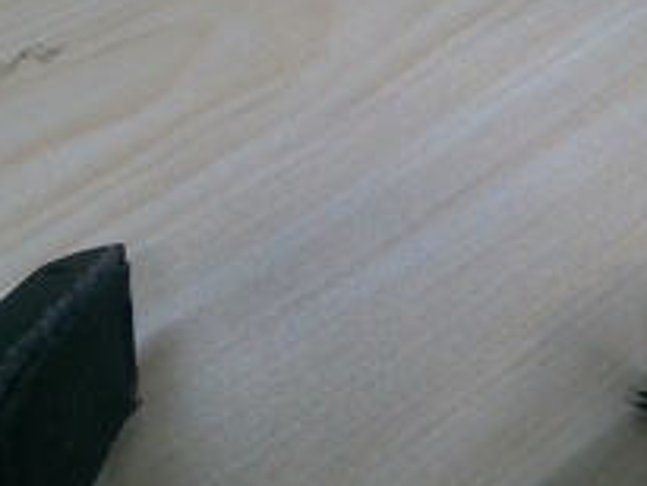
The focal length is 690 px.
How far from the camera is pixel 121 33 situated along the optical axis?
0.480 feet

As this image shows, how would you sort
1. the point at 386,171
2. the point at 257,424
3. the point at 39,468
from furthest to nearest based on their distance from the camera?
the point at 386,171, the point at 257,424, the point at 39,468

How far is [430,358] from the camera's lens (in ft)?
0.36

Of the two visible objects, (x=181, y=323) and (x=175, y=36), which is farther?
(x=175, y=36)

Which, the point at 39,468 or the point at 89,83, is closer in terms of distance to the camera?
the point at 39,468

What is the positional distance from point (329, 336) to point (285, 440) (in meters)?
0.02

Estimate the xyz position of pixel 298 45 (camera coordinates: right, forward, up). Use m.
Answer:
(-0.005, 0.143, 0.041)

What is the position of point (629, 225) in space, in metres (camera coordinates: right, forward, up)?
(0.055, 0.122, 0.003)

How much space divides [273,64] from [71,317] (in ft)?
0.27

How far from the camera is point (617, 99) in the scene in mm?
135

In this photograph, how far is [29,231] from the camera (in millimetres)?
124

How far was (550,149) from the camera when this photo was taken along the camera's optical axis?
13.0 centimetres

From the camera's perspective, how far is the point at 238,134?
133 mm

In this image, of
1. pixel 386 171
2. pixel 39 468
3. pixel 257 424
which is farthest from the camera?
pixel 386 171

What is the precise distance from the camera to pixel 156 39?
0.476ft

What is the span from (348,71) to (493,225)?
4.5 centimetres

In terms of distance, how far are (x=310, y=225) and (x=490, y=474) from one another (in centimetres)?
5.1

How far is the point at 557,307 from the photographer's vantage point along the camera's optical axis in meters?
0.12

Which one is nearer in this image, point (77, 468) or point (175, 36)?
point (77, 468)

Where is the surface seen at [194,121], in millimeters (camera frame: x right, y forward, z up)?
(-25, 135, 24)

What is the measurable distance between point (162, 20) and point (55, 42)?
2.3 centimetres

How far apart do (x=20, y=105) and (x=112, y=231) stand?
0.122ft

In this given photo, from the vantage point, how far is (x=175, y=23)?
5.80 inches
